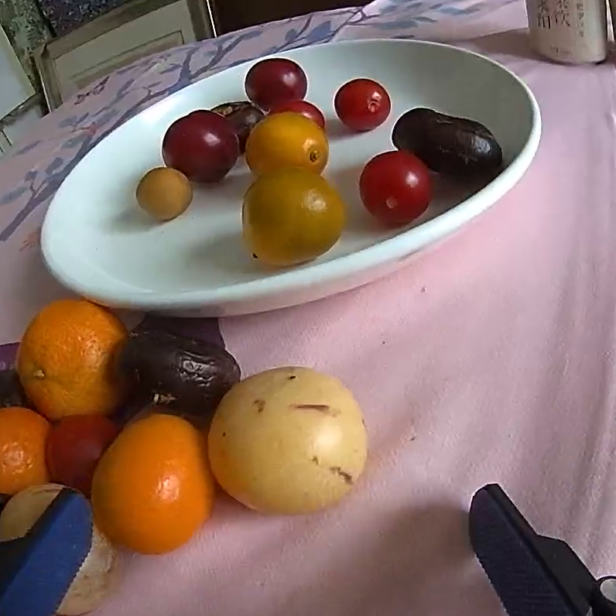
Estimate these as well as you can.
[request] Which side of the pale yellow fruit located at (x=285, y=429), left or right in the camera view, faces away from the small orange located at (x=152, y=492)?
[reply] Right
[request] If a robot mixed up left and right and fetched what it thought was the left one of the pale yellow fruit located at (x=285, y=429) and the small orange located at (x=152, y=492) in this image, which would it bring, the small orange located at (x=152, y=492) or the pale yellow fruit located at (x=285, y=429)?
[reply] The pale yellow fruit
